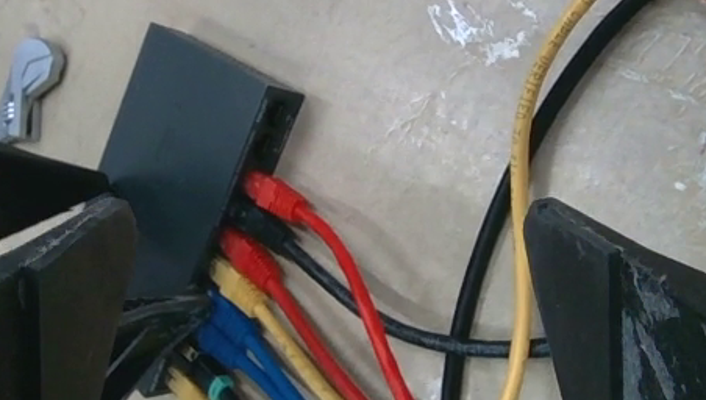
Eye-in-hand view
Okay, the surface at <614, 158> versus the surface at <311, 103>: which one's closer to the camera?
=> surface at <614, 158>
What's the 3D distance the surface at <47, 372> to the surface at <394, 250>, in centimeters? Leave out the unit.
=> 18.0
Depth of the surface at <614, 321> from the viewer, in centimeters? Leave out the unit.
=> 10.7
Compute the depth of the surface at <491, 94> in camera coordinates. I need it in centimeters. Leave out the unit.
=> 25.1
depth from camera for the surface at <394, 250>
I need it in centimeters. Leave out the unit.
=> 27.3
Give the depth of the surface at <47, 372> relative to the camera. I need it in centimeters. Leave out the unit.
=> 10.5
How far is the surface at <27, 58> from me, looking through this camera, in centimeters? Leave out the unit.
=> 44.4
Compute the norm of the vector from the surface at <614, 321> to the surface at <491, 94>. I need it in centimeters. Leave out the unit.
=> 15.6
